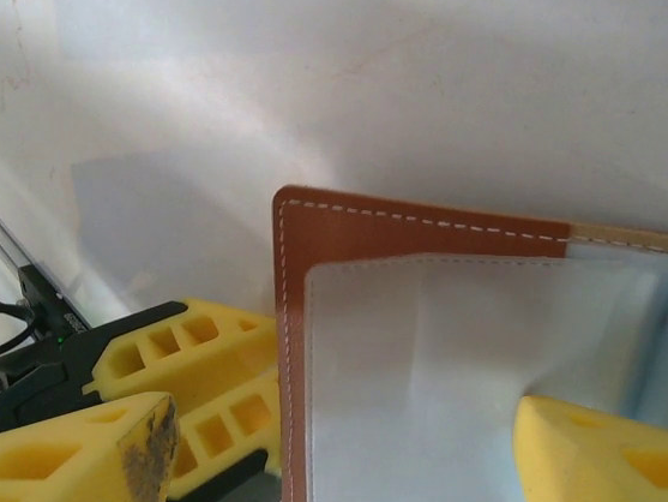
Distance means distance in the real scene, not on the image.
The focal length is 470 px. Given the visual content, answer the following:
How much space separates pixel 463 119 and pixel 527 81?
0.01 metres

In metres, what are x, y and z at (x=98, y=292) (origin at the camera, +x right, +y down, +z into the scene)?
(-0.146, 0.026, 0.293)

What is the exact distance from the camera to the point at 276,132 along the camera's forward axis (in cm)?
14.1

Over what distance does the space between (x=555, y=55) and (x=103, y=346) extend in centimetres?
14.3

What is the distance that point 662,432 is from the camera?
7.3cm

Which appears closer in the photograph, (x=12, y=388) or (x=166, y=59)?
(x=12, y=388)

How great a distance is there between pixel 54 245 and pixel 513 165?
1.070 ft

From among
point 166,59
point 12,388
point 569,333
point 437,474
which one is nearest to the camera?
point 569,333

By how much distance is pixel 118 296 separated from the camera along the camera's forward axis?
272 mm

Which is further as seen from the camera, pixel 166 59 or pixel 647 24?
pixel 166 59

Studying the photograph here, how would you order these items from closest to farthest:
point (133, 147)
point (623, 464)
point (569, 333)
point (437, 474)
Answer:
point (623, 464)
point (569, 333)
point (437, 474)
point (133, 147)

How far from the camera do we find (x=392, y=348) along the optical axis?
0.342 ft

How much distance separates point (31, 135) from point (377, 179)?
0.27 metres

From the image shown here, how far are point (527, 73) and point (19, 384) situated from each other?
153 mm

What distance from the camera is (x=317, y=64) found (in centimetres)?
12.3

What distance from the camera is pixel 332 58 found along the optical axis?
0.390 feet

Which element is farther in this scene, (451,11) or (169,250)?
(169,250)

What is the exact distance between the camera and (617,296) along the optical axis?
8.4 cm

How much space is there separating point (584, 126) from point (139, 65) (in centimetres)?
16.2

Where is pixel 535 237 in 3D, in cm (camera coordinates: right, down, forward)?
(3.8, -0.3, 8.8)

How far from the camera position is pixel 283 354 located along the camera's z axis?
122 mm

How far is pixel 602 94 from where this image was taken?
8.2 cm

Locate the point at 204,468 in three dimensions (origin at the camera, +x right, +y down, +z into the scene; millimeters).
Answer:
(-34, 57, 124)
